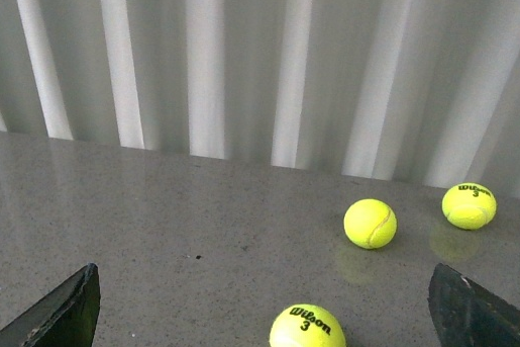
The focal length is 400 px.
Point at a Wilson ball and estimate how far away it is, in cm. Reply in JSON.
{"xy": [306, 337], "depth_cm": 35.5}
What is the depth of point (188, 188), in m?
0.672
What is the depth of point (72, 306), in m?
0.082
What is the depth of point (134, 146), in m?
0.796
